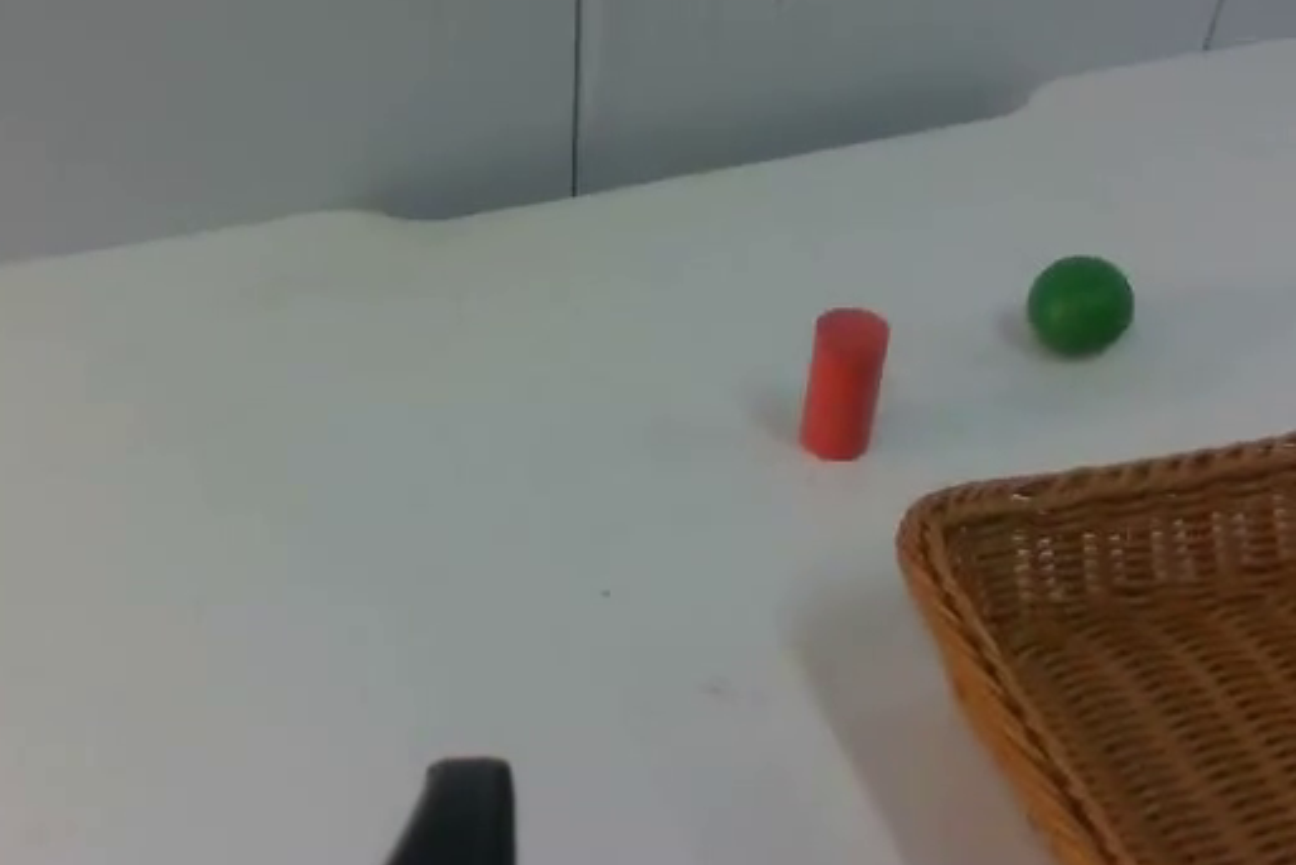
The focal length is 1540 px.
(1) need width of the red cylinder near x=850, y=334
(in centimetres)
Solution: 2.9 cm
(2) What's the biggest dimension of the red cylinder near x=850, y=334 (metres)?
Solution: 0.067 m
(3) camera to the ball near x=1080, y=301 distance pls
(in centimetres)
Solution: 70.0 cm
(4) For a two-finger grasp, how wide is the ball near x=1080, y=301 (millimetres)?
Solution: 45 mm
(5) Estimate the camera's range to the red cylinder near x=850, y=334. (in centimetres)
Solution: 64.0 cm
